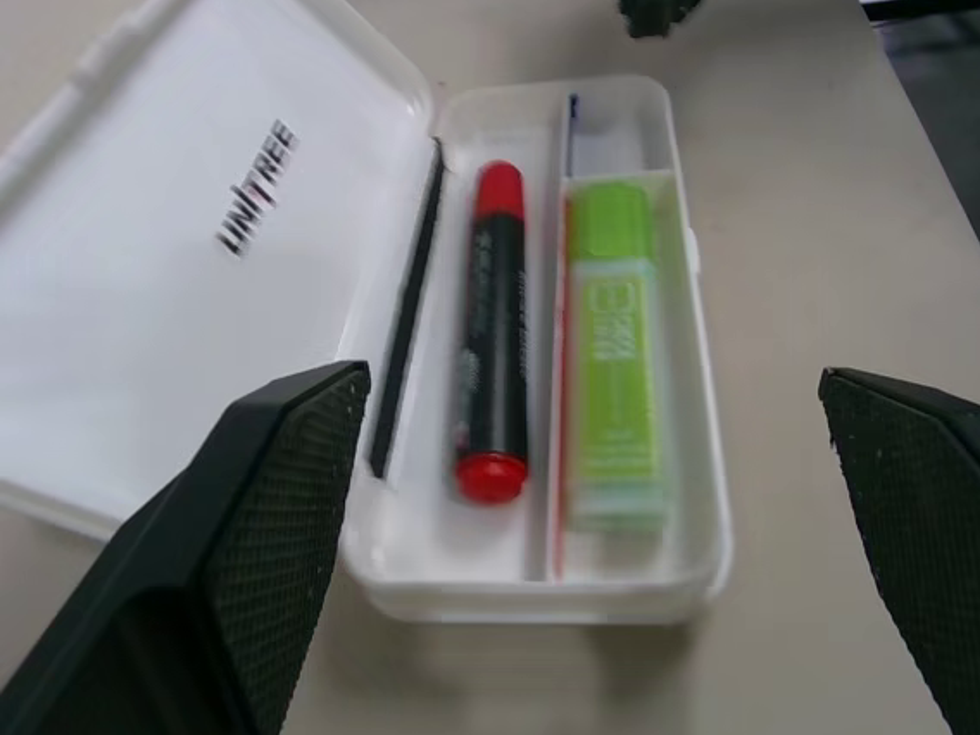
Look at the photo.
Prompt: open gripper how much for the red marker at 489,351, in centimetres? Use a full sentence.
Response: A grasp on the red marker at 489,351 requires a jaw opening of about 1.7 cm.

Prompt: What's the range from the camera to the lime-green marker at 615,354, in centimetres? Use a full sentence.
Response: Along the camera's viewing axis, the lime-green marker at 615,354 is 17.7 cm out.

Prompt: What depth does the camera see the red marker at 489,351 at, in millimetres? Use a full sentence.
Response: The red marker at 489,351 lies at roughly 182 mm from the camera.

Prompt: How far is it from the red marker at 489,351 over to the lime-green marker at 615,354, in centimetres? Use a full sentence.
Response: The distance separating the red marker at 489,351 and the lime-green marker at 615,354 is roughly 3.3 cm.

